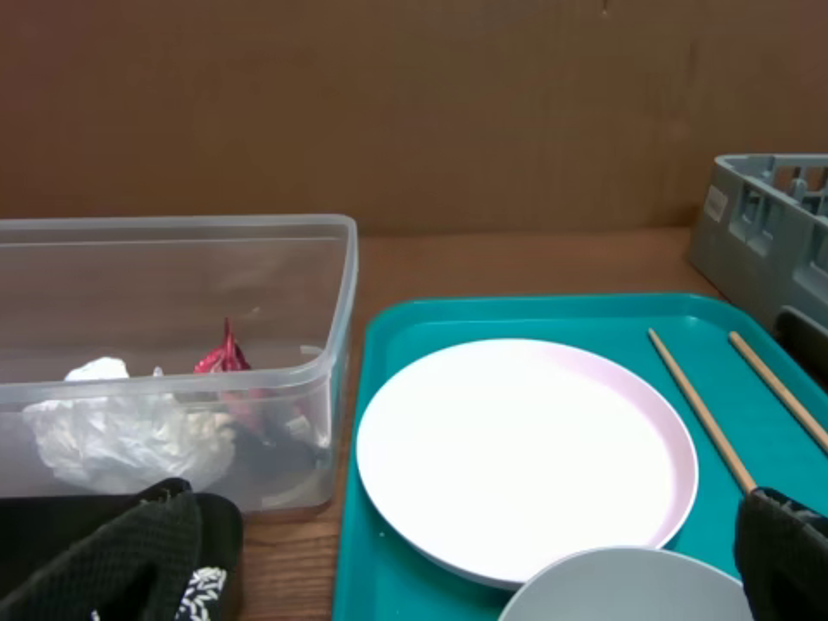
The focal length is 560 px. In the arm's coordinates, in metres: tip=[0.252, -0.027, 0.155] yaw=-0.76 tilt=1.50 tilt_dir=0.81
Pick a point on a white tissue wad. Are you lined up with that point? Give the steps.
White tissue wad: at (126, 440)
Going straight down, the gripper lands: below the image
Offset right in the image ≈ -0.147 m
Offset up in the image ≈ 0.117 m
Image right, in the arm's axes = (cos(yaw), sin(yaw)) = (cos(-0.76), sin(-0.76)) = (0.725, -0.689)
Image up, in the arm's axes = (-sin(yaw), cos(yaw)) = (0.689, 0.725)
Move = offset right × image right + offset up × image up = -0.147 × (0.725, -0.689) + 0.117 × (0.689, 0.725) = (-0.026, 0.186) m
Goal = tip + move = (0.252, -0.027) + (-0.026, 0.186) = (0.226, 0.159) m
Distance to move = √((-0.026)² + 0.186²) = 0.188 m
Lined up (within 0.02 m)? 0.188 ≥ 0.02, so no
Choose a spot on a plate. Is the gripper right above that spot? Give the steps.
Plate: at (528, 466)
Going straight down, the gripper lands: below the image
Offset right in the image ≈ 0.040 m
Offset up in the image ≈ 0.165 m
Image right, in the arm's axes = (cos(yaw), sin(yaw)) = (cos(-0.76), sin(-0.76)) = (0.725, -0.689)
Image up, in the arm's axes = (-sin(yaw), cos(yaw)) = (0.689, 0.725)
Move = offset right × image right + offset up × image up = 0.040 × (0.725, -0.689) + 0.165 × (0.689, 0.725) = (0.143, 0.092) m
Goal = tip + move = (0.252, -0.027) + (0.143, 0.092) = (0.395, 0.065) m
Distance to move = √(0.143² + 0.092²) = 0.170 m
Lined up (within 0.02 m)? 0.170 ≥ 0.02, so no
